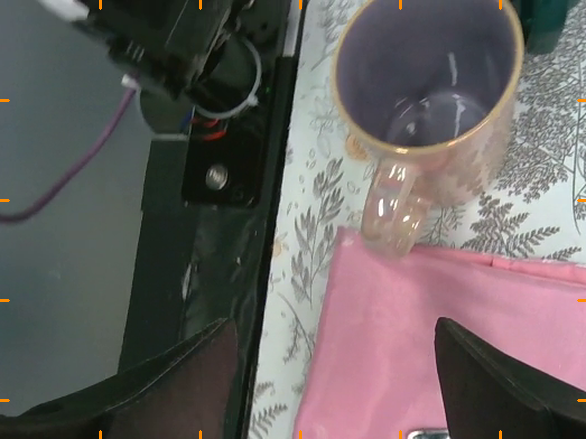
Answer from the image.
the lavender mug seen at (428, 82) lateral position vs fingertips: right: 0.056 meters
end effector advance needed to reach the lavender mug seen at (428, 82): 0.184 meters
